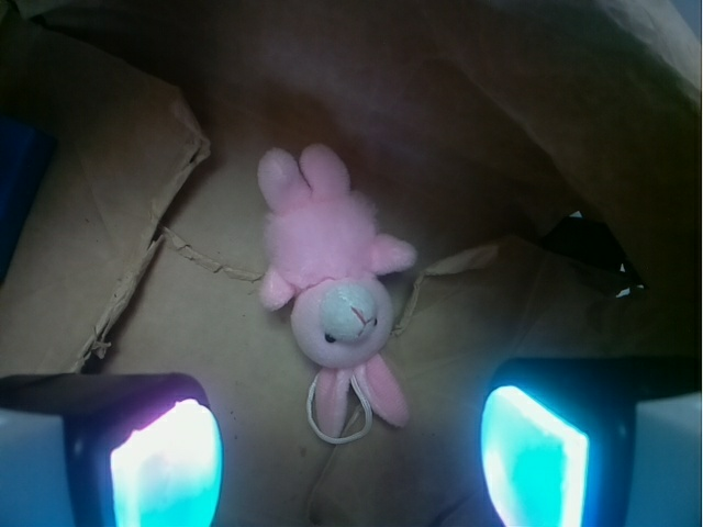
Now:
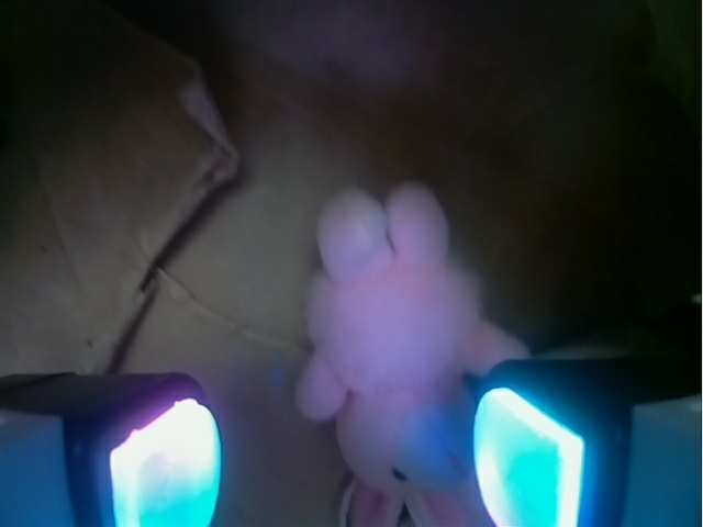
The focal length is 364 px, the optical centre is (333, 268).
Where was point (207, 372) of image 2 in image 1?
[201, 299]
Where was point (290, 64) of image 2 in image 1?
[242, 84]
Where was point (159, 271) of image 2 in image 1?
[165, 229]
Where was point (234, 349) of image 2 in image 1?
[219, 281]
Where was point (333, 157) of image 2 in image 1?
[276, 142]
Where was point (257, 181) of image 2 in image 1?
[227, 163]
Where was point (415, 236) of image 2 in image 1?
[321, 180]
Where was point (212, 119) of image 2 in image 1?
[194, 124]
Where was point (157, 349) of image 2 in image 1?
[166, 284]
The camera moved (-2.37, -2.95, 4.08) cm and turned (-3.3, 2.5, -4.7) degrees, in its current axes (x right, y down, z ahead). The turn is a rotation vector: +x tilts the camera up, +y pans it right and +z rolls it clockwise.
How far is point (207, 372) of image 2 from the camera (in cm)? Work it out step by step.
Same point in image 1: (201, 299)
Lens distortion: small
With the camera's turn undone = (201, 299) rotated by (3.3, -2.5, 4.7) degrees = (182, 267)
Parallax in y = 267 - 372 = -105 px
Pixels from centre = 267 - 268 = -1 px
Depth = (focal length * move down - pixels from centre * move ahead) / parallax = (364 * (-2.95) - (-1) * 4.08) / (-105) = (-1073.8 - (-4.08)) / (-105) = -1069.72 / (-105) = 10.2 cm
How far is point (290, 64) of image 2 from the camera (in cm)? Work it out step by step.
Same point in image 1: (242, 84)
Lens distortion: small
With the camera's turn undone = (242, 84) rotated by (3.3, -2.5, 4.7) degrees = (239, 47)
Parallax in x = 239 - 290 = -51 px
Pixels from centre = 239 - 333 = -94 px
Depth = (focal length * move right - pixels from centre * move ahead) / parallax = (364 * (-2.37) - (-94) * 4.08) / (-51) = (-862.68 - (-383.52)) / (-51) = -479.16 / (-51) = 9.4 cm
